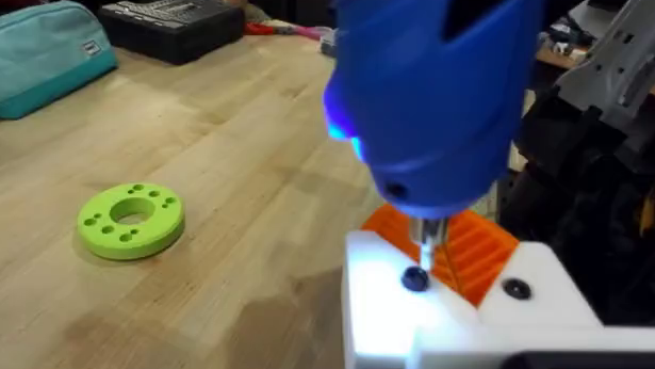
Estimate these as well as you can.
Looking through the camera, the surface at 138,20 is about 65.3 centimeters away.
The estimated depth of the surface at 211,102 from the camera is 58.9 centimeters.
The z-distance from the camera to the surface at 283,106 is 61.7 centimeters.
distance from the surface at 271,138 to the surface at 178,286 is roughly 26.0 centimeters
